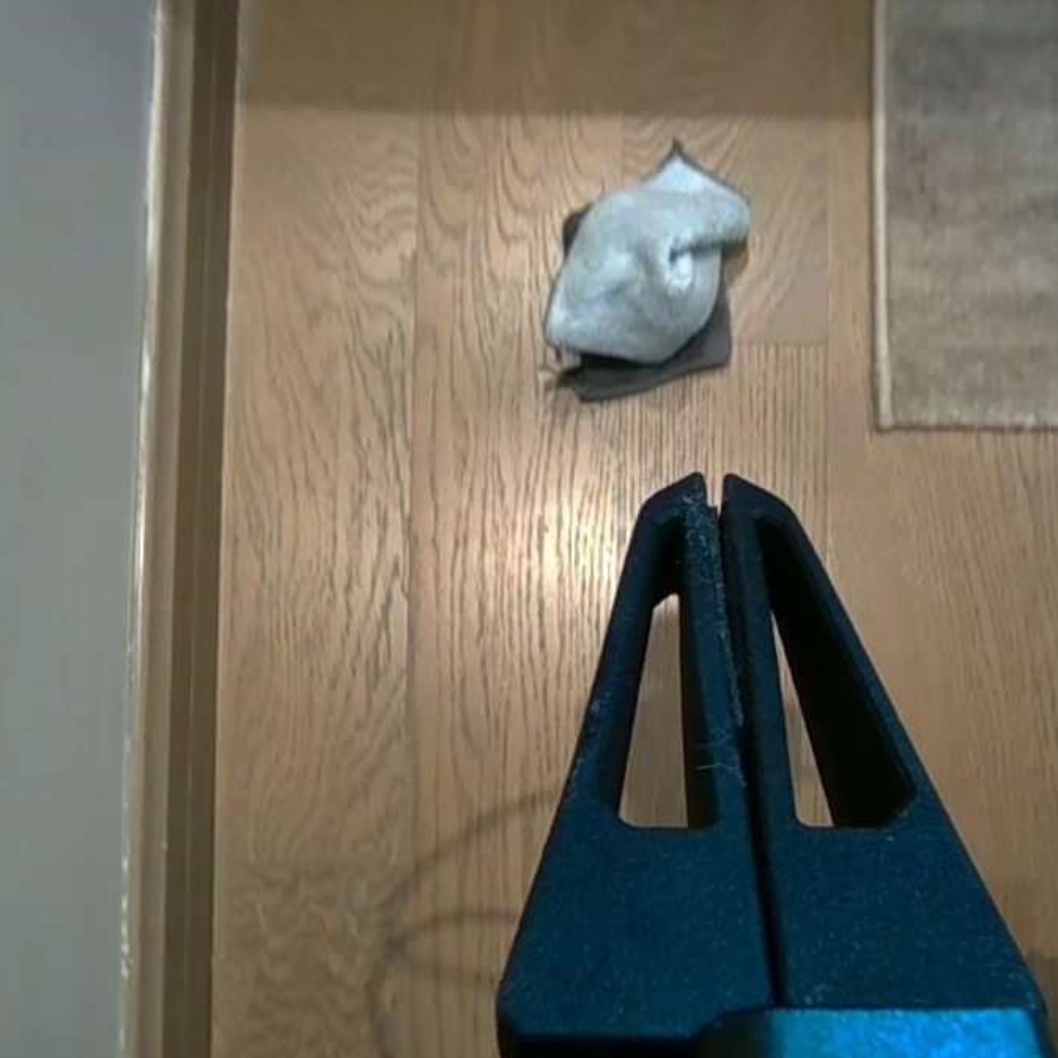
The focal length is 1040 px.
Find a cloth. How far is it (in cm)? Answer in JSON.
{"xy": [644, 274], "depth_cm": 52.9}
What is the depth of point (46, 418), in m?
0.463
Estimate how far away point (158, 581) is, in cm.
55.9
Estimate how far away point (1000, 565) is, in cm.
62.2
